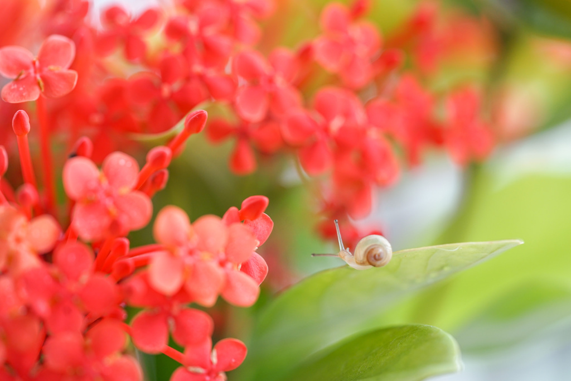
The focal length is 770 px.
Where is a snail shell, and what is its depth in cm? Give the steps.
Location: (369, 253)
Edges: (343, 260), (391, 247)
Size in pixels = √((391 - 343)² + (260 - 247)²) = 50 px
Real size ≈ 1.0 cm
Distance from the camera = focal length × real size / size in pixels = 770 × 1.0 / 50 = 15.4 cm
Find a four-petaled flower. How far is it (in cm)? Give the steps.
Location: (105, 196)
Edges: (74, 158), (132, 230)
Size in pixels = √((132 - 74)² + (230 - 158)²) = 92 px
Real size ≈ 1.6 cm
Distance from the camera = focal length × real size / size in pixels = 770 × 1.6 / 92 = 13.4 cm
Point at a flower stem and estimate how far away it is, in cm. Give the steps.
Location: (46, 153)
Edges: (40, 95), (52, 212)
Size in pixels = √((52 - 40)² + (212 - 95)²) = 118 px
Real size ≈ 2.6 cm
Distance from the camera = focal length × real size / size in pixels = 770 × 2.6 / 118 = 17.0 cm
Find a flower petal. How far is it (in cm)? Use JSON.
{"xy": [205, 283], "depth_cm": 13.2}
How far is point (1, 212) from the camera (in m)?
0.13
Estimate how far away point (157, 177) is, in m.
0.16
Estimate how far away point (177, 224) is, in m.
0.13
